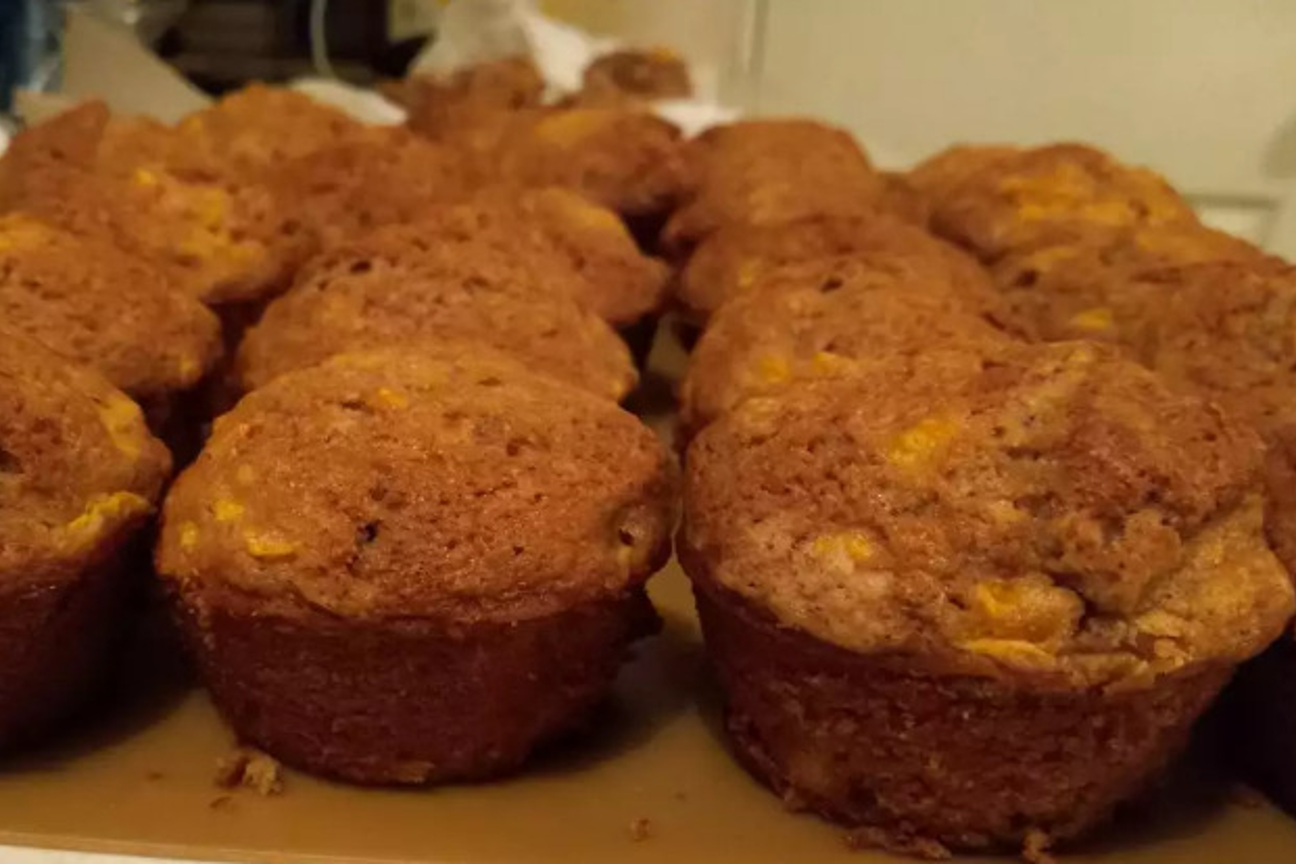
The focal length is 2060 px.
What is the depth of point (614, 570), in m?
0.286
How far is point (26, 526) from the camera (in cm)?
28.5
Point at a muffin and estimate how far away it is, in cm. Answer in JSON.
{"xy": [975, 589], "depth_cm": 26.5}
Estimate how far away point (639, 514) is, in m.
0.294
